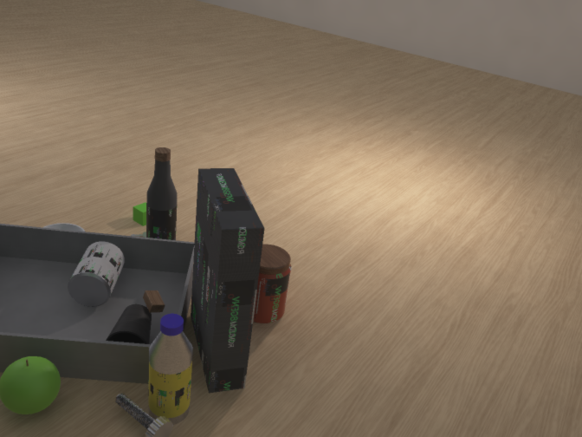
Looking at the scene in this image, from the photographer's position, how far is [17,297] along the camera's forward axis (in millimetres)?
967

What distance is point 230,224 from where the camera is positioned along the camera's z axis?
0.714m

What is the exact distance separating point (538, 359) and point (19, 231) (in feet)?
3.282

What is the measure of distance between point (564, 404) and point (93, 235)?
88.8 centimetres

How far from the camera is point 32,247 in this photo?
1057mm

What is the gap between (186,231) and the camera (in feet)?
4.072

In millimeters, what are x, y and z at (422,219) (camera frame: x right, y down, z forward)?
(344, 3, 1448)

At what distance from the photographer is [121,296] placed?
100.7cm

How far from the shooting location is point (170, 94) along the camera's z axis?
210.2cm

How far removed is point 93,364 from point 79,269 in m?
0.201

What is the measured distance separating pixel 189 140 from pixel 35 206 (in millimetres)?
585

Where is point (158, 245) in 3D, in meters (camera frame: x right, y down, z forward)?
(-0.258, 0.053, 1.063)

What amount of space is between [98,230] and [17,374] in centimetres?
50.4

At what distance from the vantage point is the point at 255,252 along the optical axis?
73.3cm

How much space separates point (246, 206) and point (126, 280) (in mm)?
409

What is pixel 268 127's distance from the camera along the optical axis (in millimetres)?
1921

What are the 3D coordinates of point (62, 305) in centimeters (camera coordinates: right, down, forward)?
(-40.5, 15.4, 96.5)

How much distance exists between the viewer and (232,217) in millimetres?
731
